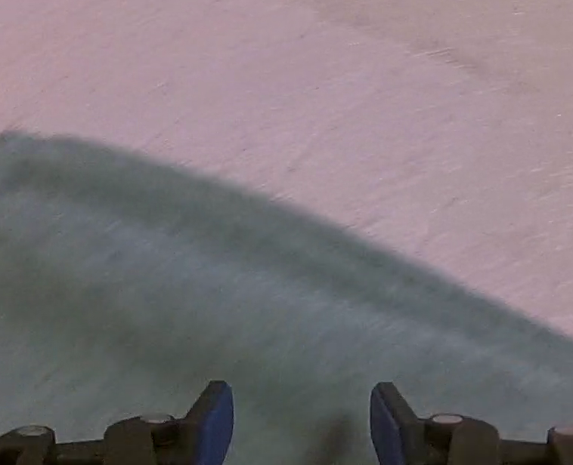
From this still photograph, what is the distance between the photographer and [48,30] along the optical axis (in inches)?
12.78

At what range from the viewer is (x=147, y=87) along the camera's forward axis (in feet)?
0.973

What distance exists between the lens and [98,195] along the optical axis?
24.8 centimetres

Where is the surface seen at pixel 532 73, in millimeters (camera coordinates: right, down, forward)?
(148, -99, 312)

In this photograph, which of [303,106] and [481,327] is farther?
[303,106]

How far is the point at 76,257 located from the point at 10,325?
1.67 inches

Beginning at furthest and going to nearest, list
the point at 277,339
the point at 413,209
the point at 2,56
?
the point at 2,56 > the point at 413,209 > the point at 277,339

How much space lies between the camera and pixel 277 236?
0.239m

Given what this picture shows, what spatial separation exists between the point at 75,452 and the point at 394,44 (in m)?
0.291

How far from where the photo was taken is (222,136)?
279 mm

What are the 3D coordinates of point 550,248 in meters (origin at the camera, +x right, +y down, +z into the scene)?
(0.127, 0.007, 0.252)

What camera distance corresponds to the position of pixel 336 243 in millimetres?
240

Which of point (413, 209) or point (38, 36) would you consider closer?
point (413, 209)

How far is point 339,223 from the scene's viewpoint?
0.832 feet

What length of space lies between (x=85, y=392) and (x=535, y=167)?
0.795 feet

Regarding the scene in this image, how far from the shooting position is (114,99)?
29.1 cm

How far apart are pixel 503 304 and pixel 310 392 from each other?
9.5cm

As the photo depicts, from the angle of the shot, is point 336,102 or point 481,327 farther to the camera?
point 336,102

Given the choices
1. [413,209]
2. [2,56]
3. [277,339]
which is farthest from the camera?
[2,56]

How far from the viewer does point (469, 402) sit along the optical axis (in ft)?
0.649

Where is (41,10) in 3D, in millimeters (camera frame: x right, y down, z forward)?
(-166, -151, 336)

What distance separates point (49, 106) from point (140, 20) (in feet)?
0.270

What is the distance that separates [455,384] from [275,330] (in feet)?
0.239
